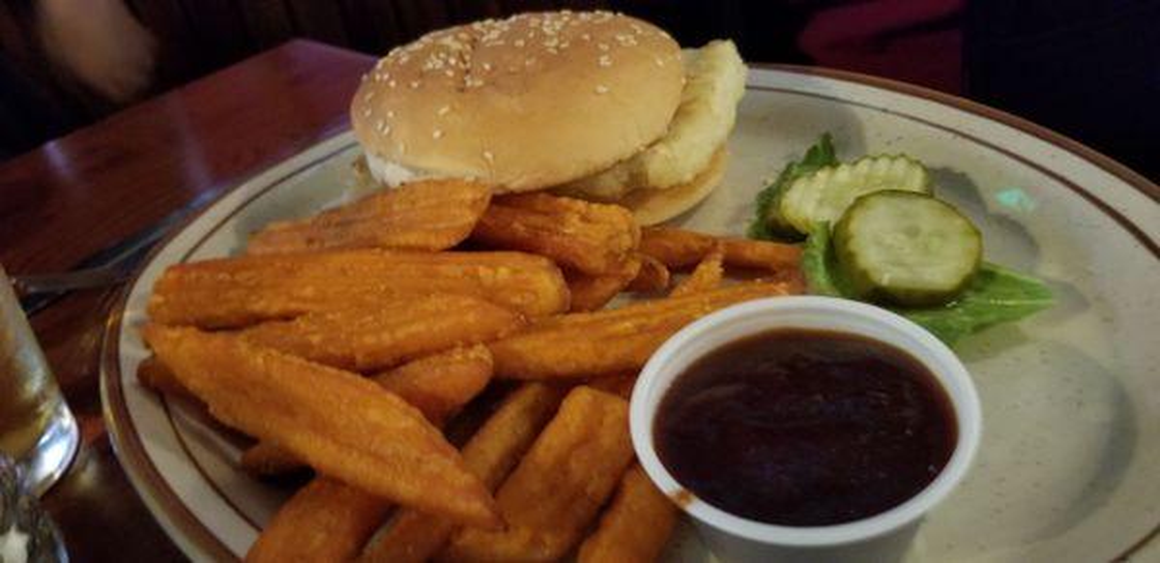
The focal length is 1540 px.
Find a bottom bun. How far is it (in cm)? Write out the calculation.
Position in the image: (677, 194)
Edges: (635, 215), (727, 159)
Size in pixels = √((727 - 635)² + (215 - 159)²) = 108 px
Real size ≈ 3.3 cm
Distance from the camera = focal length · real size / size in pixels = 1540 · 3.3 / 108 = 47.1 cm
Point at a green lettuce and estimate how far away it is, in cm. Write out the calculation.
Position in the image: (952, 316)
Edges: (803, 269), (1046, 308)
Size in pixels = √((1046 - 803)² + (308 - 269)²) = 246 px
Real size ≈ 6.5 cm
Distance from the camera = focal length · real size / size in pixels = 1540 · 6.5 / 246 = 40.7 cm
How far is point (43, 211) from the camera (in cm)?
53.2
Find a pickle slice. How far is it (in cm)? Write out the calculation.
Position in the image: (847, 188)
Edges: (778, 209), (925, 167)
Size in pixels = √((925 - 778)² + (209 - 167)²) = 153 px
Real size ≈ 4.5 cm
Distance from the camera = focal length · real size / size in pixels = 1540 · 4.5 / 153 = 45.3 cm
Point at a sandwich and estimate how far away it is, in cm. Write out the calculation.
Position in the image: (555, 109)
Edges: (350, 105), (733, 117)
Size in pixels = √((733 - 350)² + (117 - 105)²) = 383 px
Real size ≈ 11.5 cm
Distance from the camera = focal length · real size / size in pixels = 1540 · 11.5 / 383 = 46.2 cm
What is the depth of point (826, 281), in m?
0.419
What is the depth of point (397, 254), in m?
0.403
